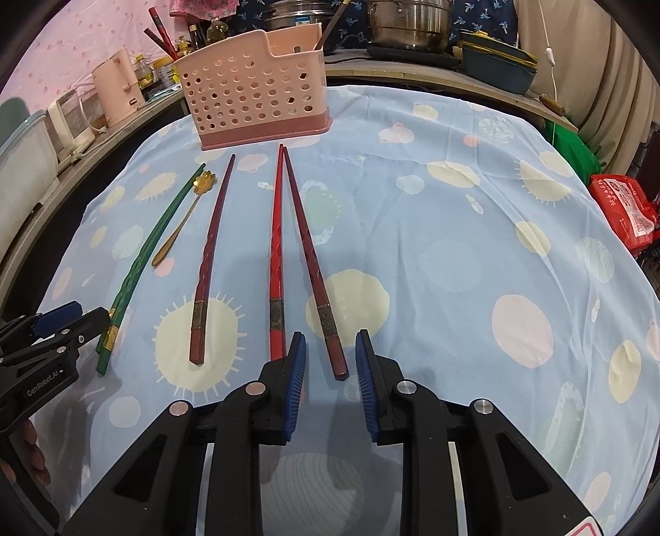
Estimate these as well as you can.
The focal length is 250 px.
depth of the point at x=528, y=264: 13.8 cm.
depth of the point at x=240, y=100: 23.6 cm.
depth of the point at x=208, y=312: 14.4 cm.
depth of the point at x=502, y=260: 14.3 cm.
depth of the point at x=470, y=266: 14.4 cm.
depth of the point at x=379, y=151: 23.1 cm.
